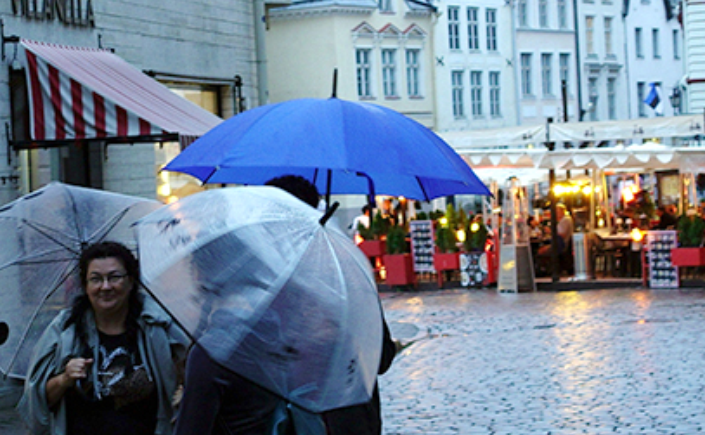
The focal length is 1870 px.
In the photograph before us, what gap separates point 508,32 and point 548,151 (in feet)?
104

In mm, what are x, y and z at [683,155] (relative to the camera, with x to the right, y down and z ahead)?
(6044, -1129, 35130)

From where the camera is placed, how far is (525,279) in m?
31.6

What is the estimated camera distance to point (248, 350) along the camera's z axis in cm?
520

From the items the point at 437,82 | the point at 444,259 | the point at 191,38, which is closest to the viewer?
the point at 191,38

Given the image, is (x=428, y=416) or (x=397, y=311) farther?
(x=397, y=311)

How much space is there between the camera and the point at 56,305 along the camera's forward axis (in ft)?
24.7

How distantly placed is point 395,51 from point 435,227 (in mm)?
26998

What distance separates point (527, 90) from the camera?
6820 cm

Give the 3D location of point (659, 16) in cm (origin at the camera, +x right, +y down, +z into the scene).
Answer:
(1282, -841, 8068)

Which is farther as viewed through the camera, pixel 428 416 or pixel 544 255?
pixel 544 255

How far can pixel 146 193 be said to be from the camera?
2246 centimetres

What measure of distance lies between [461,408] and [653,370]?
3.16 m

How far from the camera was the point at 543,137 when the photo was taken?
3745cm

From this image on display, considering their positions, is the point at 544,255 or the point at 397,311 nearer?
the point at 397,311

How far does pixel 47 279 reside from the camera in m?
7.53

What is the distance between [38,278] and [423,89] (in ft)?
178

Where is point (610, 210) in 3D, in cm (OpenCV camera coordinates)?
(510, -12, 3782)

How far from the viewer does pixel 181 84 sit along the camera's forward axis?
23.8 meters

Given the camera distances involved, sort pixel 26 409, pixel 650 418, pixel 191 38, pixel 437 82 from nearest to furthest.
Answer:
pixel 26 409, pixel 650 418, pixel 191 38, pixel 437 82

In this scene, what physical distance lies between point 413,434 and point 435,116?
4846cm

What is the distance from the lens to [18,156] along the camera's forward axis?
18591 mm

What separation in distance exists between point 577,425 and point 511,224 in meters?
17.9
